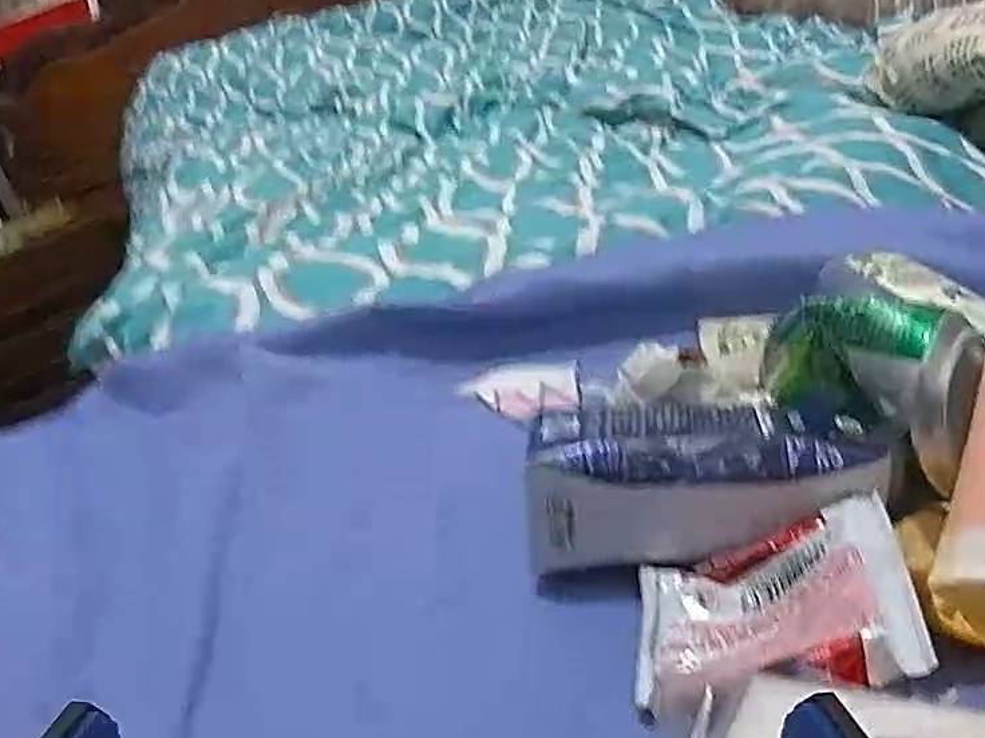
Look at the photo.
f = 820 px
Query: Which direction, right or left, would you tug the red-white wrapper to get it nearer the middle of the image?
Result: left
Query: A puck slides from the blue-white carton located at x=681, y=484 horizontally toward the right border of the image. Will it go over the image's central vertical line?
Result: no
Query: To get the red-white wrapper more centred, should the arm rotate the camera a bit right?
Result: yes
